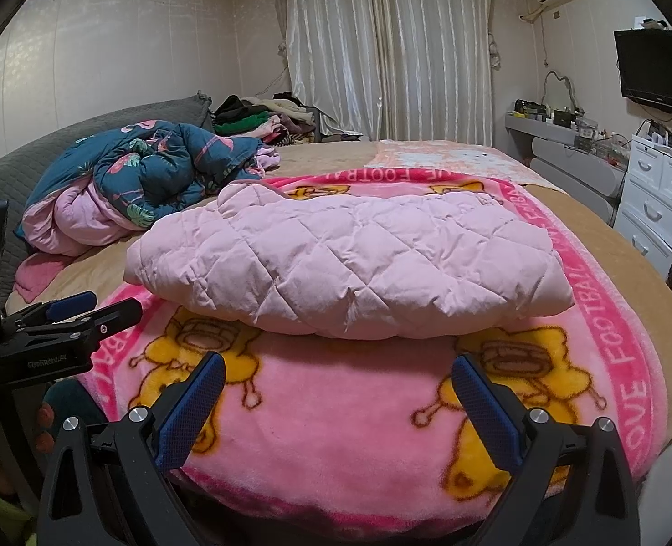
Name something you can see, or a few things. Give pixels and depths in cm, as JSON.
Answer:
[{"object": "crumpled blue flamingo-print quilt", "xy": [150, 170], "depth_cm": 79.5}, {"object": "pink cartoon blanket", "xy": [341, 426], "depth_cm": 22.9}, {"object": "pale pink quilted jacket", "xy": [355, 271], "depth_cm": 27.3}]

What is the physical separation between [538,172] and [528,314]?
2.322 meters

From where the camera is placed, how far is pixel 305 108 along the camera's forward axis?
2442 millimetres

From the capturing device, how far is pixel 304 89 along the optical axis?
8.085ft

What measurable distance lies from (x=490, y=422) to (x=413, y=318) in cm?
16.8

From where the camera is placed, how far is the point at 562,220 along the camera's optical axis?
0.535 metres

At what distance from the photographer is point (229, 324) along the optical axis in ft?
1.147

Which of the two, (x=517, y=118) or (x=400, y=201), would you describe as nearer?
(x=400, y=201)

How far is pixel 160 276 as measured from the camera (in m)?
0.303

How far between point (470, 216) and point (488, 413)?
11.75 inches

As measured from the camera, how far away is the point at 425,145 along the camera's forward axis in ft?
4.960

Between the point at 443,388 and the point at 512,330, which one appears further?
the point at 512,330

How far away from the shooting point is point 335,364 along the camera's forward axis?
28.4 centimetres

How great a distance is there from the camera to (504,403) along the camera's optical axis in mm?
77

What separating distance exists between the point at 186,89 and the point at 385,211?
8.383ft

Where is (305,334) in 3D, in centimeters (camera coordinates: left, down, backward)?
(3.2, 6.5, -29.1)

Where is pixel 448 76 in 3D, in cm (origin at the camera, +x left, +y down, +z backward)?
(-112.9, -200.7, -215.2)

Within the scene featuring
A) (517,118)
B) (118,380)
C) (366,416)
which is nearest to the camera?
(366,416)
